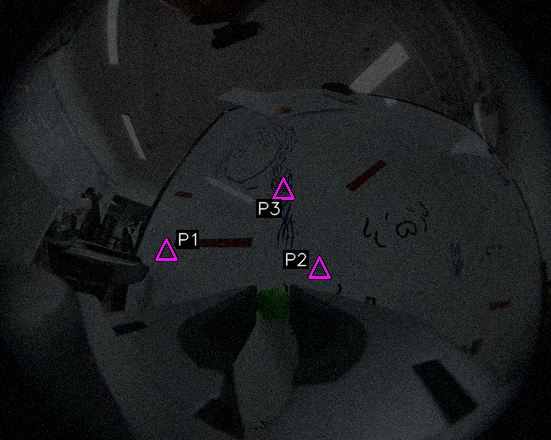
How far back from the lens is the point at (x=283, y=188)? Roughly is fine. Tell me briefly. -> The z-distance from the camera to the point at (x=283, y=188) is 16 cm.
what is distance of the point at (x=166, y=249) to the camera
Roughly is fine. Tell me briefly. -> Seen from the camera, the point at (x=166, y=249) lies at a depth of 16 cm.
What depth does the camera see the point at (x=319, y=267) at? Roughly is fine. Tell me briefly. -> Seen from the camera, the point at (x=319, y=267) lies at a depth of 11 cm.
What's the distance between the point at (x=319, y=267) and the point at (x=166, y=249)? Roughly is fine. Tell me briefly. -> From the point at (x=319, y=267) to the point at (x=166, y=249) it is 21 cm.
